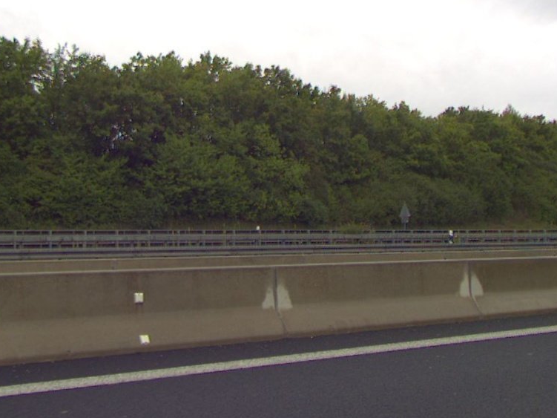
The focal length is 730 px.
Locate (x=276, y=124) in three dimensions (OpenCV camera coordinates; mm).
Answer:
(-300, -6434, 58253)

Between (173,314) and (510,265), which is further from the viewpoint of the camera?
(510,265)

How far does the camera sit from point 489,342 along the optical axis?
27.9 ft

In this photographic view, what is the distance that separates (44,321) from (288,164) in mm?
49616

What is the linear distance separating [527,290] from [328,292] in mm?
3978

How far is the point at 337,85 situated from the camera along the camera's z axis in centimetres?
6348

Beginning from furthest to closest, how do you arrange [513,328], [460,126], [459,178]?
[460,126], [459,178], [513,328]

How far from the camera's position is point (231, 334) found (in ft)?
26.6

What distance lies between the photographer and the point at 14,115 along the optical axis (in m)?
45.5

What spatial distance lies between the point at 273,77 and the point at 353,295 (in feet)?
192

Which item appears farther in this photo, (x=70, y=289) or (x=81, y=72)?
(x=81, y=72)

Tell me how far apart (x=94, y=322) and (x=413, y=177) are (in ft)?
198

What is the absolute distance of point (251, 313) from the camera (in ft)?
27.5

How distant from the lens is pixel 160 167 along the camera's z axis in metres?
49.2

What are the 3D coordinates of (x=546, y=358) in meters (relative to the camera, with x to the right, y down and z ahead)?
(2.60, 1.41, 7.67)

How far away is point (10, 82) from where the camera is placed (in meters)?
46.9

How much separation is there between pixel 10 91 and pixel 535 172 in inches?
2209

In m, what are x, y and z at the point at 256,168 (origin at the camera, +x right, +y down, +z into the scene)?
(-1.81, -2.99, 56.15)

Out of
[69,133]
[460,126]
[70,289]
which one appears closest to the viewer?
[70,289]

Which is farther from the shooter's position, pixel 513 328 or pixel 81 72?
pixel 81 72

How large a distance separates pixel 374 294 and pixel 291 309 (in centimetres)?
144

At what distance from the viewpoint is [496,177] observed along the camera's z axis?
237ft

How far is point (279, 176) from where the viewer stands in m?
56.4
